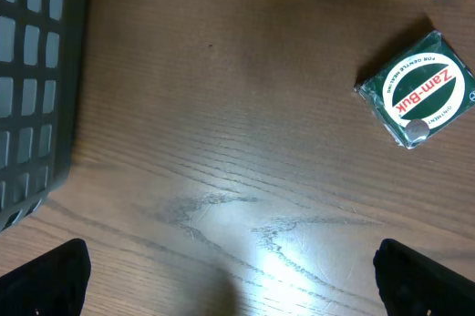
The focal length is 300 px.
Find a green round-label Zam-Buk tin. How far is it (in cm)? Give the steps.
Location: (424, 89)
Edges: (397, 58), (446, 125)
Span in the image = √((446 − 397)² + (125 − 58)²) = 83 px
True span ≈ 6.1 cm
Distance = focal length × true span ÷ span in the image = 300 × 6.1 ÷ 83 = 22.0 cm
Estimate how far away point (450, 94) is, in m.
0.21
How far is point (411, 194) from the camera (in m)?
0.25
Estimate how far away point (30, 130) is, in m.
0.22
